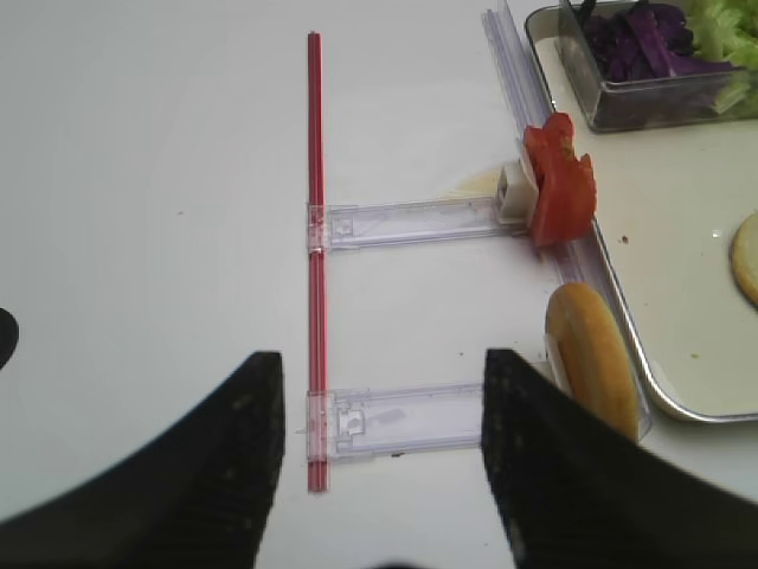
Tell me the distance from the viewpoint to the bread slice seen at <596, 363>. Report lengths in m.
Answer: 0.251
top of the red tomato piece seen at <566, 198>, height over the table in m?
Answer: 0.065
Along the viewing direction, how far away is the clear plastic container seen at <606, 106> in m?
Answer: 0.430
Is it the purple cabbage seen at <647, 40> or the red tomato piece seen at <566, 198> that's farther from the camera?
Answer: purple cabbage
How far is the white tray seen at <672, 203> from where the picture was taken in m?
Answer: 0.409
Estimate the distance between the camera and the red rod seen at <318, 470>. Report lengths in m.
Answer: 0.321
